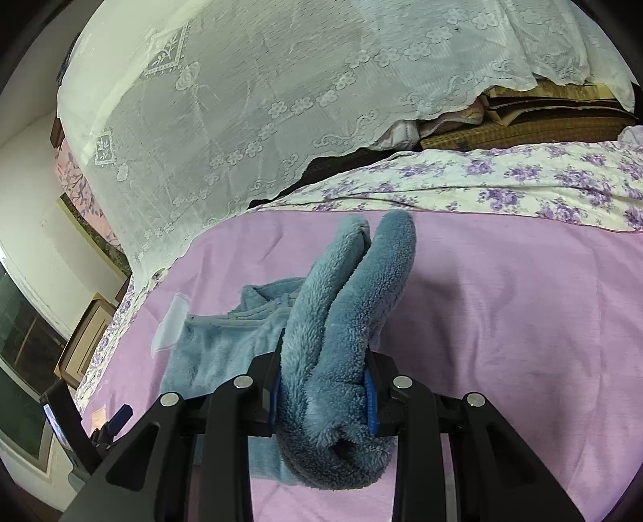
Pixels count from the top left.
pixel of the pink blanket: 502,305
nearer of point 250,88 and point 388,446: Point 388,446.
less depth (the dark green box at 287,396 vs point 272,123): No dark green box in view.
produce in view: No.
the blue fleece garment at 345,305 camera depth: 10.9 centimetres.
